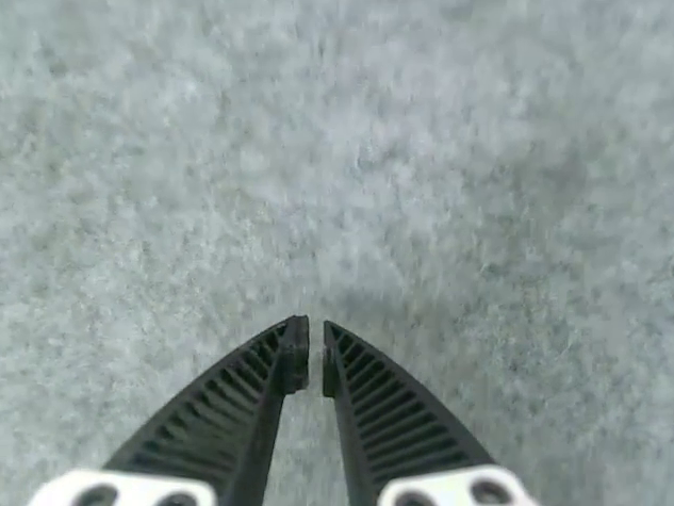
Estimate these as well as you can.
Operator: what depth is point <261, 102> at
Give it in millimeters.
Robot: around 175 millimeters
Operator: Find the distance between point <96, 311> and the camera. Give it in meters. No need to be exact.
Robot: around 0.15 meters
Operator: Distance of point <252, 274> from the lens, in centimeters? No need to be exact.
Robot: around 16 centimeters
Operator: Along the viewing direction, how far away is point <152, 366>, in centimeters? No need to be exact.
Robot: around 15 centimeters
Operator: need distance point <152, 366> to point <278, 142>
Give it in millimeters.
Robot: around 85 millimeters
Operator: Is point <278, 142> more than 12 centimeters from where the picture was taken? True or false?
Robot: true
